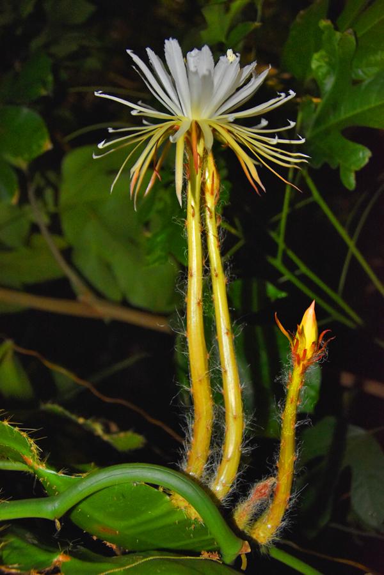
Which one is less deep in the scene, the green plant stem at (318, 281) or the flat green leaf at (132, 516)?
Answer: The flat green leaf, I think.
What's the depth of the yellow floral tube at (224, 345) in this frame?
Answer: Its depth is about 35.8 cm.
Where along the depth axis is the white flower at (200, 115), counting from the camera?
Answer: I'd say 36.3 cm.
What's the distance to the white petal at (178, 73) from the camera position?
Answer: I'd say 35.1 cm.
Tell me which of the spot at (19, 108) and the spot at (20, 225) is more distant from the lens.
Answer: The spot at (20, 225) is further away.
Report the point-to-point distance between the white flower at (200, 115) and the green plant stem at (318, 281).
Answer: It comes to 20.1 cm.
